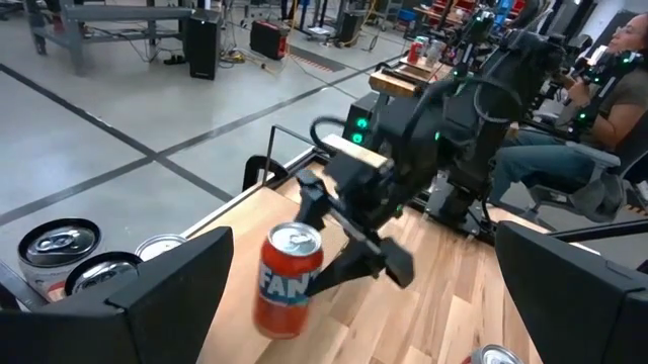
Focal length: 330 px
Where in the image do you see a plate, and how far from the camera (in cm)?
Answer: not in frame
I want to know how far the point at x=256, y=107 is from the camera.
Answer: 316cm
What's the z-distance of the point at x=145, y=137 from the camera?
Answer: 232cm
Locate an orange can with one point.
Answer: x=287, y=280
